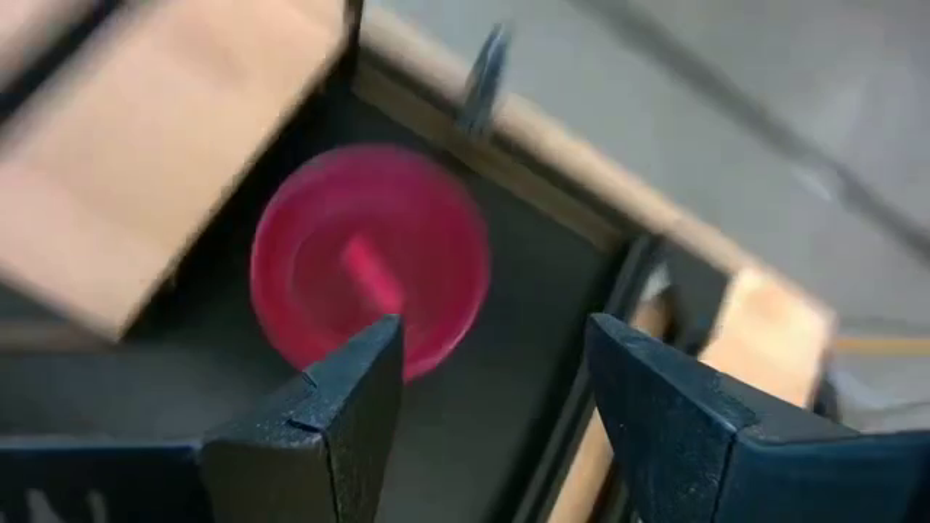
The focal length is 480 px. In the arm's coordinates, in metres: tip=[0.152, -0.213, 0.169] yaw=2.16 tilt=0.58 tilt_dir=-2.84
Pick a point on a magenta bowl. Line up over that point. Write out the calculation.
Magenta bowl: at (371, 262)
Going straight down, the gripper lands at: (428, 350)
Gap right in the picture ≈ -0.034 m
Gap up in the picture ≈ 0.049 m
Picture right, in the arm's axes = (cos(yaw), sin(yaw)) = (cos(2.16), sin(2.16)) = (-0.556, 0.831)
Picture up, in the arm's axes = (-sin(yaw), cos(yaw)) = (-0.831, -0.556)
Move = gap right × picture right + gap up × picture up = -0.034 × (-0.556, 0.831) + 0.049 × (-0.831, -0.556) = (-0.022, -0.055) m
Goal = tip + move = (0.152, -0.213) + (-0.022, -0.055) = (0.130, -0.268) m
Distance to move = √((-0.022)² + (-0.055)²) = 0.059 m
Already lined up (within 0.02 m)? 0.059 ≥ 0.02, so no
